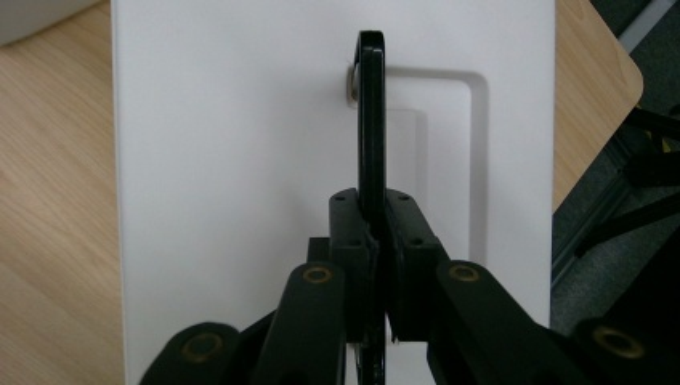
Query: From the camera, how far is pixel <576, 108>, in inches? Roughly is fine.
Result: Roughly 14 inches from the viewpoint.
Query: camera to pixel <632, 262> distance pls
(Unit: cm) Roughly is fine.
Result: 119 centimetres from the camera.
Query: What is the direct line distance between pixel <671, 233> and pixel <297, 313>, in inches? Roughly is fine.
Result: It comes to 66 inches.
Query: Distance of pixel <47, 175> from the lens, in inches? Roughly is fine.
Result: Around 9 inches.
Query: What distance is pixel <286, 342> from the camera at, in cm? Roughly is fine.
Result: Close to 5 centimetres.
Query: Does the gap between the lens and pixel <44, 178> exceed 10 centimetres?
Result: Yes.
